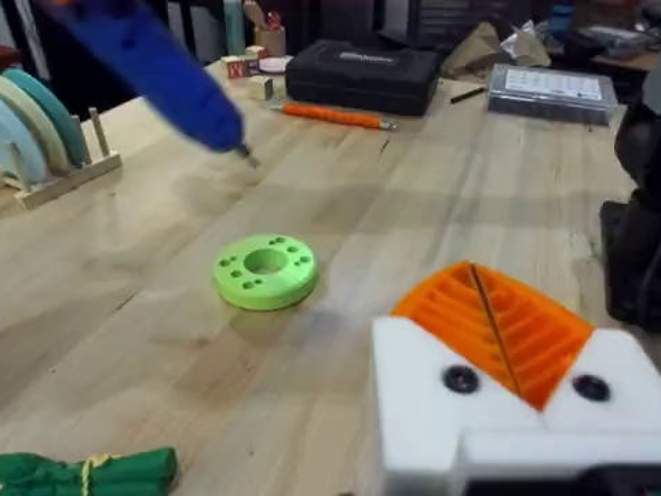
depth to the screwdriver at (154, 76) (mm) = 285
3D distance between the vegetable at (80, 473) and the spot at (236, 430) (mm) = 89
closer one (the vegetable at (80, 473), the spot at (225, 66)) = vegetable at (80, 473)
